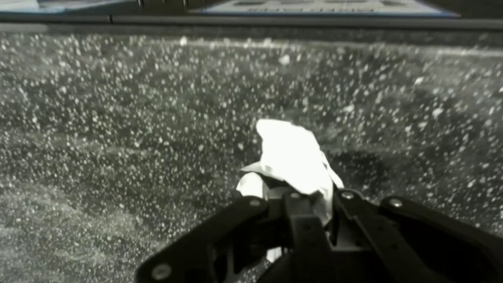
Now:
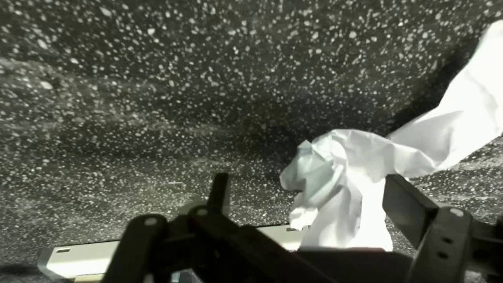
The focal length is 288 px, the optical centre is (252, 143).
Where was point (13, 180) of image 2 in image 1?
out of view
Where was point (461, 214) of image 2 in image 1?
on the gripper
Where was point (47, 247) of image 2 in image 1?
out of view
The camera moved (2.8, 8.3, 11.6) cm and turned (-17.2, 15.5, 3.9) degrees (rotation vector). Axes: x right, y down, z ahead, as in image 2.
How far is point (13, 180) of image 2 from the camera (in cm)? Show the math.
In image 1: out of view, so can't triangulate
Depth ≈ 21.9 cm
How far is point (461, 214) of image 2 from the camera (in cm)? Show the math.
In image 1: it moves with the camera, so can't triangulate
Depth ≈ 10.2 cm
